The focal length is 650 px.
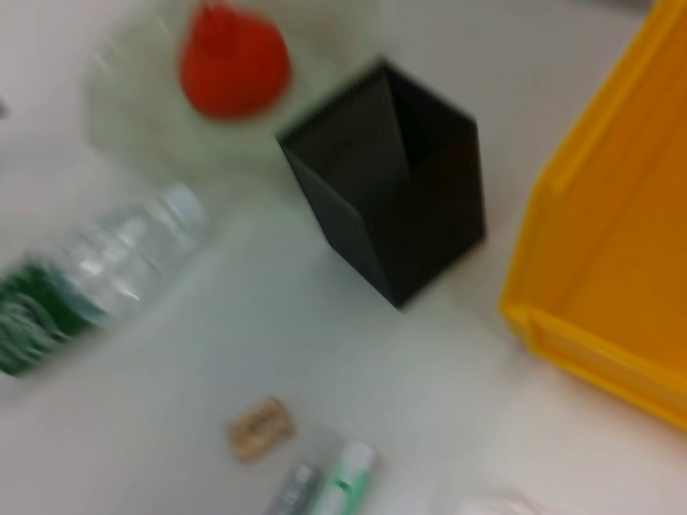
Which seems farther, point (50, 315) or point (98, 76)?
point (98, 76)

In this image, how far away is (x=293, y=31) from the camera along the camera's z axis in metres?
0.516

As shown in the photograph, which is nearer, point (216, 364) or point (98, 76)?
point (216, 364)

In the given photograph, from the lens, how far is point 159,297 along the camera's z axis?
1.359ft

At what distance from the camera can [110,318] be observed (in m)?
0.413

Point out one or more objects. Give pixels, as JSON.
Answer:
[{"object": "pen holder", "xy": [391, 178]}]

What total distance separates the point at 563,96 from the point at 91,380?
347 millimetres

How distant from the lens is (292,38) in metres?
0.513

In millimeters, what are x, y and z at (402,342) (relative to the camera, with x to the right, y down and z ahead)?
(29, 47, 363)

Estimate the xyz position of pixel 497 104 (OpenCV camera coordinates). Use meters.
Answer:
(0.099, -0.104, 0.440)

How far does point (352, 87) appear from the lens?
1.093ft

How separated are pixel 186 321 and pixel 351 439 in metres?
0.130

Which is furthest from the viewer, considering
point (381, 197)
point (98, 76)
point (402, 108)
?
point (98, 76)

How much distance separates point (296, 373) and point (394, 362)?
5.6cm

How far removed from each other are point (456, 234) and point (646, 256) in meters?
0.103

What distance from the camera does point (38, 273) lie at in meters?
0.377

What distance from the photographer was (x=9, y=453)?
14.93 inches

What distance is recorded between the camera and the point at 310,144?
1.086 ft
